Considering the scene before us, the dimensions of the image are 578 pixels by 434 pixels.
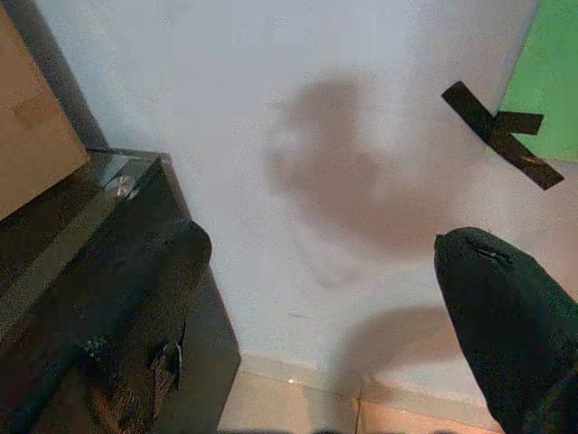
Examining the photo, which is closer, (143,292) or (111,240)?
(143,292)

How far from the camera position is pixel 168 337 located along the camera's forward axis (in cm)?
7.4

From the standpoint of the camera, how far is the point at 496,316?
7.4 cm

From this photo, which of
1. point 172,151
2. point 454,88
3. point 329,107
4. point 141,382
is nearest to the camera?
point 141,382

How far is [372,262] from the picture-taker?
0.457m

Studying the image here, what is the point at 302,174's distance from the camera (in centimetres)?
39.1

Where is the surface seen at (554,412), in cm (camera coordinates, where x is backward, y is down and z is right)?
(-6.1, 3.2, 4.3)

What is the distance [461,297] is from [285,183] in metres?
0.330

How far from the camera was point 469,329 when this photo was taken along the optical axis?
0.269ft

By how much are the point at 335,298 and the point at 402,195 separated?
0.233 m

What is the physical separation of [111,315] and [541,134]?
0.326 meters

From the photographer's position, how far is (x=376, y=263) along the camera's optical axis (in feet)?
1.496

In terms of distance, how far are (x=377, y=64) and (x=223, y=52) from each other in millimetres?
133

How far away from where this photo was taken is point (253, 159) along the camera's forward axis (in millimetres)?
396

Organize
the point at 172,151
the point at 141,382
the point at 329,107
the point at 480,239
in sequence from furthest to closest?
the point at 172,151
the point at 329,107
the point at 480,239
the point at 141,382

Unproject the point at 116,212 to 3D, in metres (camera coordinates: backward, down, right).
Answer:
(-0.343, -0.003, -0.164)

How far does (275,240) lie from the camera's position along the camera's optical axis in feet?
1.581

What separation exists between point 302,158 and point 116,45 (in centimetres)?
20.6

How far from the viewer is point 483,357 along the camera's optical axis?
7.7 cm

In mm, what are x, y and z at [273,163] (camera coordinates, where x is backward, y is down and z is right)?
(-392, -57, -20)

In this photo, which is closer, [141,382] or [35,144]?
[141,382]

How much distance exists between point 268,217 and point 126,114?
197mm

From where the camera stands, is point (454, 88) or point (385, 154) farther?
point (385, 154)
